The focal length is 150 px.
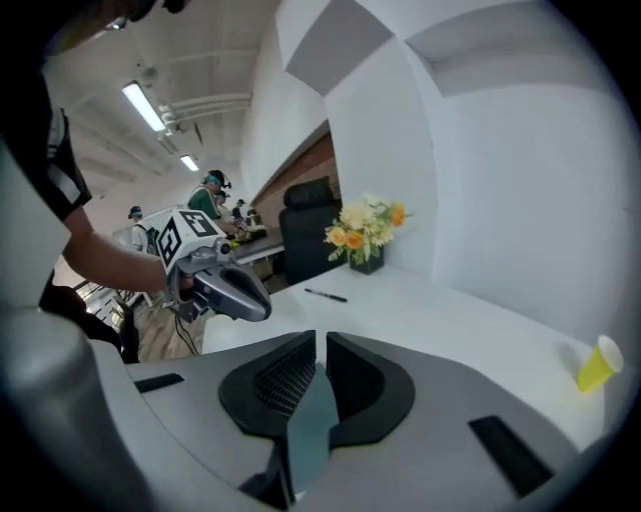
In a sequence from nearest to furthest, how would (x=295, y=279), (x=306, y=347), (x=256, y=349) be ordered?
1. (x=256, y=349)
2. (x=306, y=347)
3. (x=295, y=279)

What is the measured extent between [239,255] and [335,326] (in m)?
1.000

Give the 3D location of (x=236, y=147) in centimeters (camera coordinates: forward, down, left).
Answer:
(318.4, -294.7, 225.4)

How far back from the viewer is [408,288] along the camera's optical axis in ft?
1.219

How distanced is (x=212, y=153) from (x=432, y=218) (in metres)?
4.975

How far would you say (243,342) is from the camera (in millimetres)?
287

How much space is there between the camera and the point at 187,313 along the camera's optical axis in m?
0.175

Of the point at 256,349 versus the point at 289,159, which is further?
the point at 289,159

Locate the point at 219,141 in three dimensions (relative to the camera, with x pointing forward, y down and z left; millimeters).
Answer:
(2645, -2765, 2410)

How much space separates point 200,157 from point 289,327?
16.478 feet

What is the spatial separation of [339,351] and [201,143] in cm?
451.7

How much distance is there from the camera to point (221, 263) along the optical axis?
0.672 ft

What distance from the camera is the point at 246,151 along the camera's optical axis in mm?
2455

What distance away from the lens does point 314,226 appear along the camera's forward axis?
0.906 metres

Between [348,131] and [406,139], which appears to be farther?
[348,131]

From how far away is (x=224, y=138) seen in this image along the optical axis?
2.605m

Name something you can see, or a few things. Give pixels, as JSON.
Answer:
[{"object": "cup", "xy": [598, 365]}]

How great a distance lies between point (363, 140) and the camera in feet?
1.386
